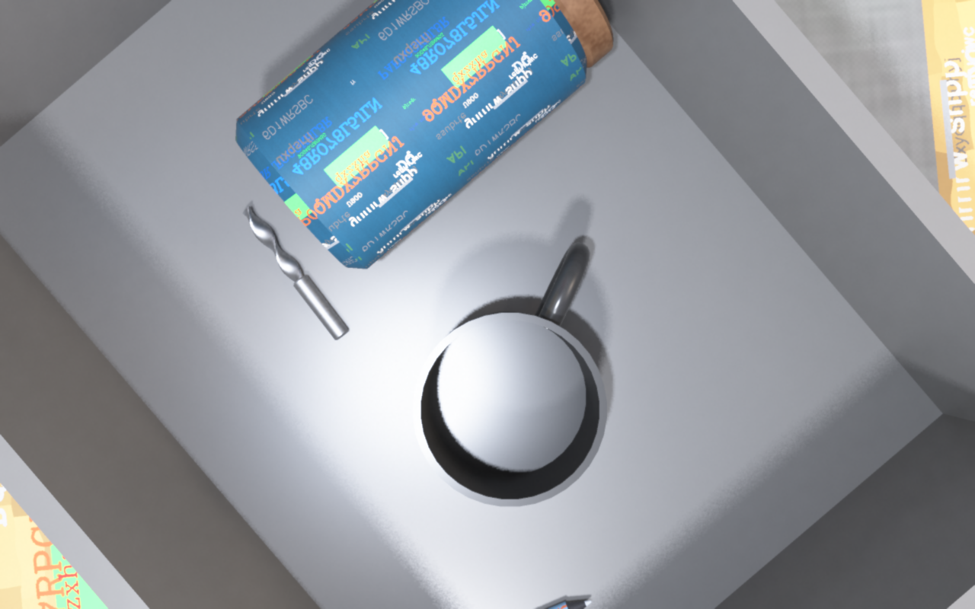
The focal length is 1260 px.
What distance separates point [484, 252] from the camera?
Point [484, 252] sits about 23.1 in away.

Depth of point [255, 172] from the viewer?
23.1 in, roughly.

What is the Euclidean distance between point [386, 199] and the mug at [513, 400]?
My estimate is 5.0 in.

